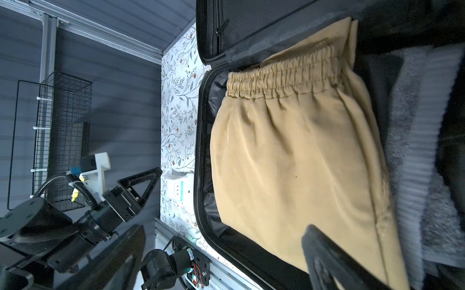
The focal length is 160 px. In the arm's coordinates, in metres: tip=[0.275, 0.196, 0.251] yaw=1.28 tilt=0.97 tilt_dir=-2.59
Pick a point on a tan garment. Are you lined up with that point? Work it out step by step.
Tan garment: at (299, 171)
Going straight down, the gripper lands at: (311, 196)
Offset right in the image: about -0.013 m
Offset up in the image: about 0.027 m
Image right, in the arm's axes = (cos(yaw), sin(yaw)) = (cos(1.28), sin(1.28)) = (0.287, 0.958)
Image up, in the arm's axes = (-sin(yaw), cos(yaw)) = (-0.958, 0.287)
Move = offset right * image right + offset up * image up = -0.013 * (0.287, 0.958) + 0.027 * (-0.958, 0.287) = (-0.030, -0.005) m
Target = tip + move = (0.275, 0.196) + (-0.030, -0.005) = (0.245, 0.191) m
Distance to move = sqrt((-0.030)^2 + (-0.005)^2) = 0.030 m
Lined up (within 0.02 m)? 0.030 >= 0.02, so no
